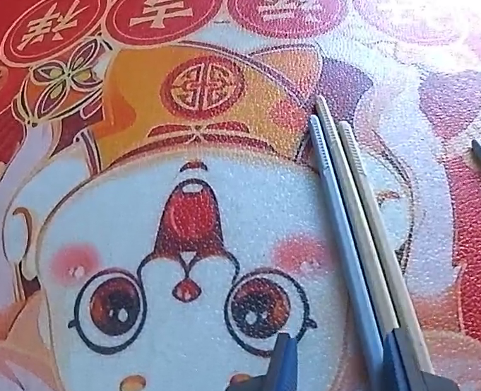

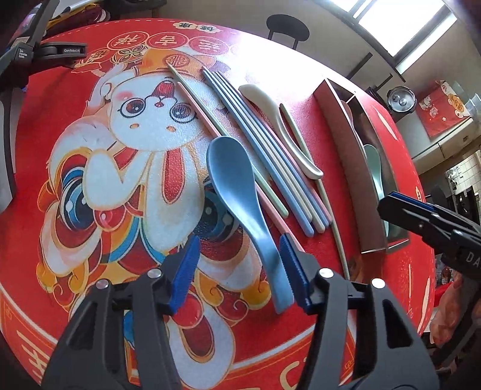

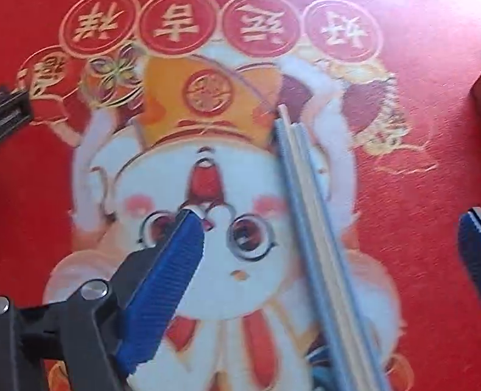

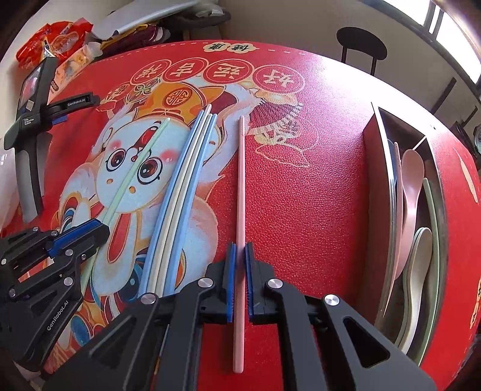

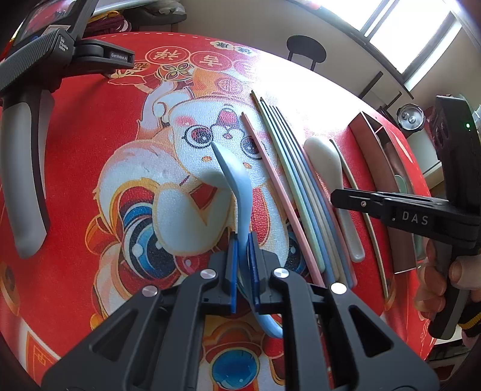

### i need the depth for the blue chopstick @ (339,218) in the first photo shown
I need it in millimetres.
153

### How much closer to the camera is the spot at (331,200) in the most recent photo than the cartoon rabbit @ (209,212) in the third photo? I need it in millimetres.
63

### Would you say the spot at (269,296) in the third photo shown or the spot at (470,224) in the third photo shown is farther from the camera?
spot at (269,296) in the third photo shown

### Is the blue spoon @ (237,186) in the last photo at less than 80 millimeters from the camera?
no

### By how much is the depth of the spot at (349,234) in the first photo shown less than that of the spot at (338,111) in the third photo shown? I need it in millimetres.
120

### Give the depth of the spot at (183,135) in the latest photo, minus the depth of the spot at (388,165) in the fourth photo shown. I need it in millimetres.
49

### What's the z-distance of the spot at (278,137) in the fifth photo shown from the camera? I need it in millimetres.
194

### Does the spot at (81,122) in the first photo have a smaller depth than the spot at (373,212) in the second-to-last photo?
no

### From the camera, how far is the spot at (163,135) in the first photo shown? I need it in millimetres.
184

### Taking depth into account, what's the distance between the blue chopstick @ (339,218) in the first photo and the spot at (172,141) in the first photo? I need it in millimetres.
77

